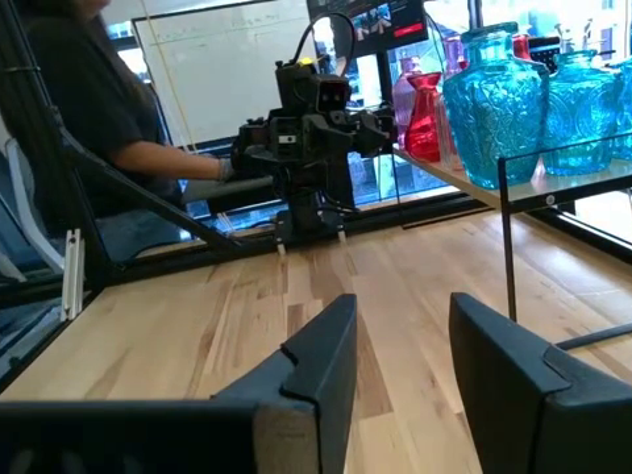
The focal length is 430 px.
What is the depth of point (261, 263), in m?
0.710
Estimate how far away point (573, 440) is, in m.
0.055
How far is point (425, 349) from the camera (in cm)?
41.5
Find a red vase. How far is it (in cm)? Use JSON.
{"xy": [423, 136], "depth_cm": 52.5}
